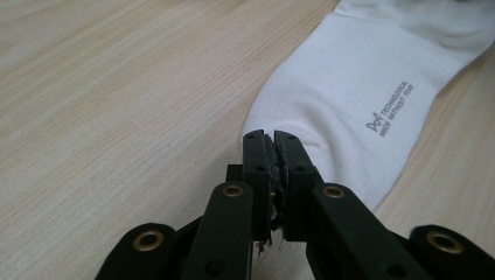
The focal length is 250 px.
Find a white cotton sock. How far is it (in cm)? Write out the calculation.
Pixel: (348, 96)
Endpoints: (315, 29), (429, 108)
Size in pixels = √((429 - 315)² + (108 - 29)²) = 139 px
True size ≈ 8.1 cm
Distance = focal length · true size / size in pixels = 250 · 8.1 / 139 = 14.6 cm
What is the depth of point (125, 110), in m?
0.12
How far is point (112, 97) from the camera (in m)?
0.12
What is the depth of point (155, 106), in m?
0.12
